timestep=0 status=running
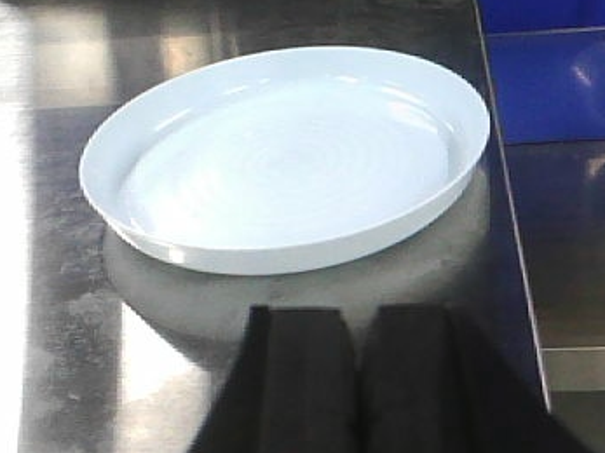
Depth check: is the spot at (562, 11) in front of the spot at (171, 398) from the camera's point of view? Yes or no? No
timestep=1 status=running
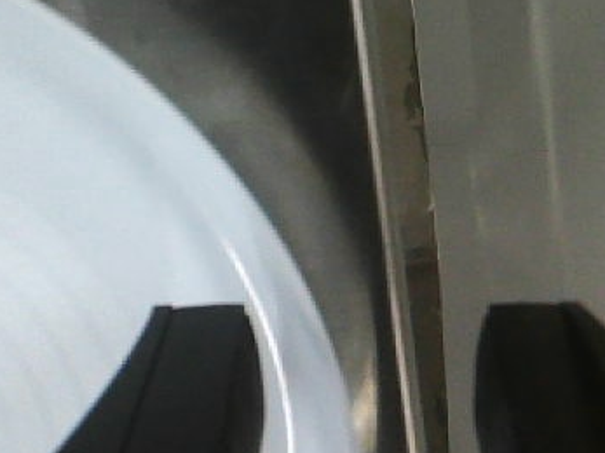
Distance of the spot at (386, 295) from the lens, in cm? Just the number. 14.7
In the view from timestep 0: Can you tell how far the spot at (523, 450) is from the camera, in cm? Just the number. 8.4
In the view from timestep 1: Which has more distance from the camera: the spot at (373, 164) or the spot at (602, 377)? spot at (373, 164)
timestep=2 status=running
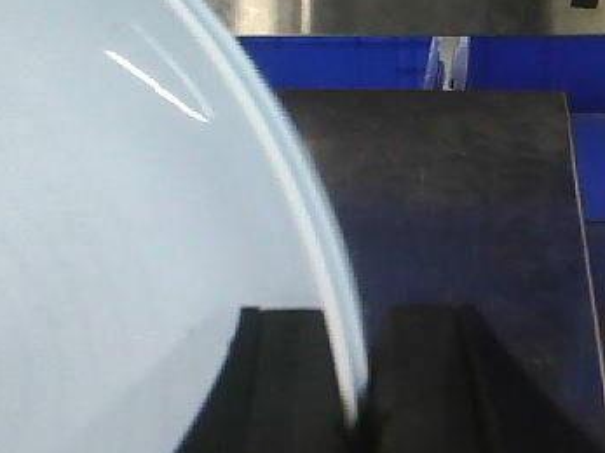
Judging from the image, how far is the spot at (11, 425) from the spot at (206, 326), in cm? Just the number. 5.2
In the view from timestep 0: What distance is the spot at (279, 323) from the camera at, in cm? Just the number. 10.9
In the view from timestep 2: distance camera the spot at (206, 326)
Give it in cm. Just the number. 15.5
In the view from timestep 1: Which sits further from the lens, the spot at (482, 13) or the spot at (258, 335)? spot at (482, 13)
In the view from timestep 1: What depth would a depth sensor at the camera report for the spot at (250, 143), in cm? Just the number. 13.9
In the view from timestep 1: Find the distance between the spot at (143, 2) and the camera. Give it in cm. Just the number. 13.4
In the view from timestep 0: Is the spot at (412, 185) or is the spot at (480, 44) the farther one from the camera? spot at (480, 44)
